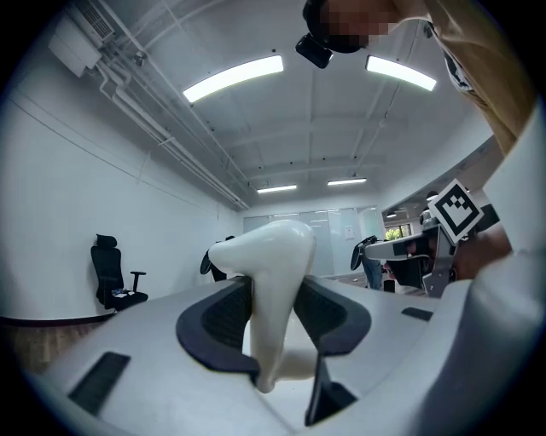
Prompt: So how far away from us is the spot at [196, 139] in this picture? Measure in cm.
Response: about 214.5cm

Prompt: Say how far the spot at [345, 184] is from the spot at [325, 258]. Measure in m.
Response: about 2.924m

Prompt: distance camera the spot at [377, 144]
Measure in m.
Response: about 2.922m

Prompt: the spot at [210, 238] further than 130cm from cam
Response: yes

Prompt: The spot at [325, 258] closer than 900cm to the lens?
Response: yes

